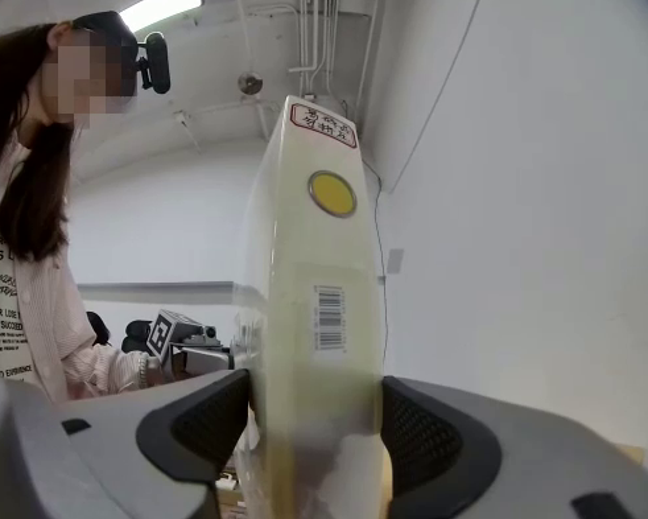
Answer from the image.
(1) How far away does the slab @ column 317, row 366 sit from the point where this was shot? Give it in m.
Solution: 0.083 m
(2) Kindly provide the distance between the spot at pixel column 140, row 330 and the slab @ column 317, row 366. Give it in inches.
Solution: 72.3 in
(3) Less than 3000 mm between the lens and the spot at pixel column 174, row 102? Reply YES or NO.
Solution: YES
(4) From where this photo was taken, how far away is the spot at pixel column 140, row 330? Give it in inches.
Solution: 44.9 in
